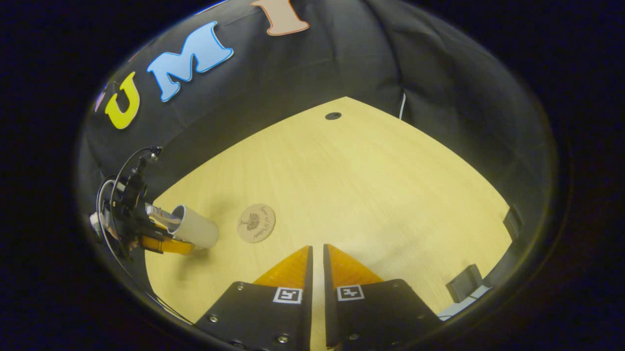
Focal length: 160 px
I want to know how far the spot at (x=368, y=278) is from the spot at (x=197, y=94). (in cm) 64.3 centimetres
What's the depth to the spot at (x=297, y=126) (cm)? 51.8 centimetres
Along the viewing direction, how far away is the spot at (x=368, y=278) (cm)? 7.9 centimetres
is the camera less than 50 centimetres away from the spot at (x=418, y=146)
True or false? true
